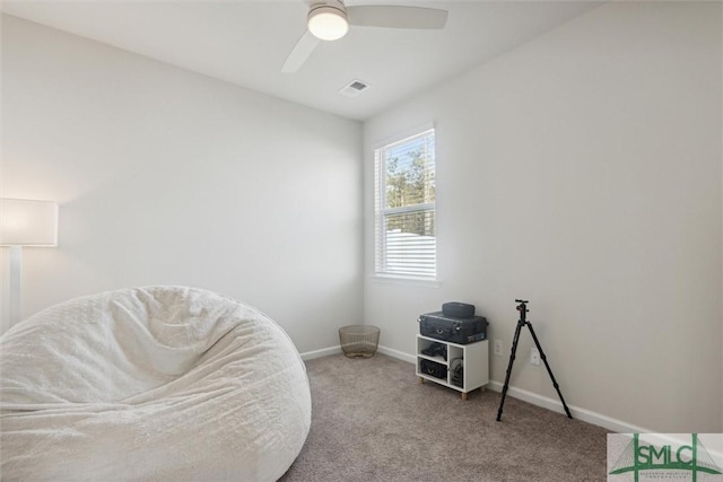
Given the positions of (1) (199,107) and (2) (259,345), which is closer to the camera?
(2) (259,345)

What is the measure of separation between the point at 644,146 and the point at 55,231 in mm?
3716

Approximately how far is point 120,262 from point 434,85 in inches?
122

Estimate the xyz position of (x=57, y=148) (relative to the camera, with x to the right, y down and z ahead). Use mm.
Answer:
(-2159, -657, 2463)

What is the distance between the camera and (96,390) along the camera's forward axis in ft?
5.19

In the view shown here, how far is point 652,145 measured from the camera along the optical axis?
2031mm

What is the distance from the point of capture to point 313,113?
3797 mm

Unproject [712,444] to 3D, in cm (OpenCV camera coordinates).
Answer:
(182, 106, 180)

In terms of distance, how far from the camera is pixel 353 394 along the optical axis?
2727 mm

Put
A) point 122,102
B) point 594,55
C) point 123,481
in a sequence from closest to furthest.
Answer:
point 123,481 → point 594,55 → point 122,102

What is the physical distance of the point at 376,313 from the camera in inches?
156

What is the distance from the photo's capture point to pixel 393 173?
3.86 meters

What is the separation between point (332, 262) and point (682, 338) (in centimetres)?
291

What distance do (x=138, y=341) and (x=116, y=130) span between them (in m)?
1.79

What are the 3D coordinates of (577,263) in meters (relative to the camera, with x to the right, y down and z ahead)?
(1.45, 0.15, 2.33)

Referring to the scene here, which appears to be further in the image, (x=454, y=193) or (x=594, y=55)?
(x=454, y=193)

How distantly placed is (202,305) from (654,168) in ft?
9.11

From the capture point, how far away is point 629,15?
2.12m

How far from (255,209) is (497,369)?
2.58 meters

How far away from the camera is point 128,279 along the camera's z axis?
2713 millimetres

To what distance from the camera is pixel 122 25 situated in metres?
2.43

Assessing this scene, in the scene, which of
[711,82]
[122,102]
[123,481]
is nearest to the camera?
[123,481]

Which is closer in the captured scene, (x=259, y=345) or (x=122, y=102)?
(x=259, y=345)
